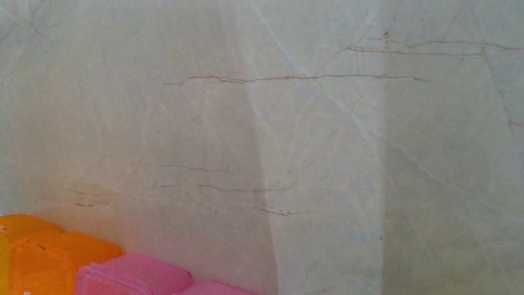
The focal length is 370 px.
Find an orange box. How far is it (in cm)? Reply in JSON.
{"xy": [46, 260], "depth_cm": 11.2}
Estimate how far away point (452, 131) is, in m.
0.084
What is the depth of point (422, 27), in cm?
8.5
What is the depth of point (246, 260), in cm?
10.9
